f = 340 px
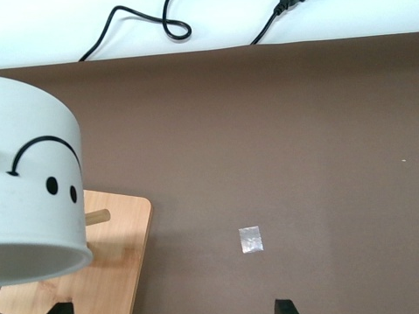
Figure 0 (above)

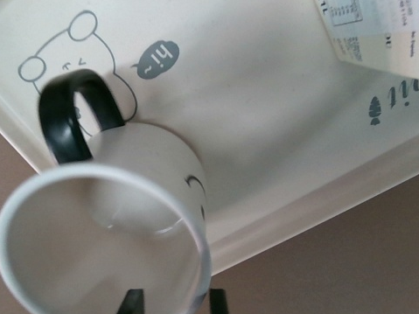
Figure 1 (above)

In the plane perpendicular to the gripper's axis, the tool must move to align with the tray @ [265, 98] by 5.0cm right and 10.7cm up.
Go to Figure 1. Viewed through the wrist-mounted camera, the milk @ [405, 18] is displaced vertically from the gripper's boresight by 12.2cm up.
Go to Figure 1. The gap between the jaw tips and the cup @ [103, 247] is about 7.0cm.
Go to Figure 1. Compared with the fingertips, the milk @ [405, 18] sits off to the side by 8.3cm right.
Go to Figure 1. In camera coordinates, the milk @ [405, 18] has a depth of 11.7cm.
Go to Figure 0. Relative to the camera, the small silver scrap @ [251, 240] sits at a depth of 40.6cm.
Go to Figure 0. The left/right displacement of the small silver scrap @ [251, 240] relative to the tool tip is 7.4cm right.
